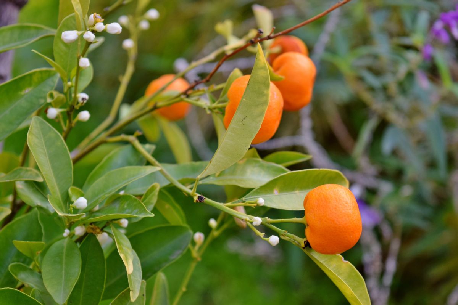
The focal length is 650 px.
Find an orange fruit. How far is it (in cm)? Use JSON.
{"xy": [332, 219], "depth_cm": 37.2}
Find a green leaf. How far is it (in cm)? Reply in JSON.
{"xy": [244, 119], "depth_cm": 37.7}
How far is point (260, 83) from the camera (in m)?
0.370
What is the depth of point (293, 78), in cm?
45.6
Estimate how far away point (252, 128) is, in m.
0.377
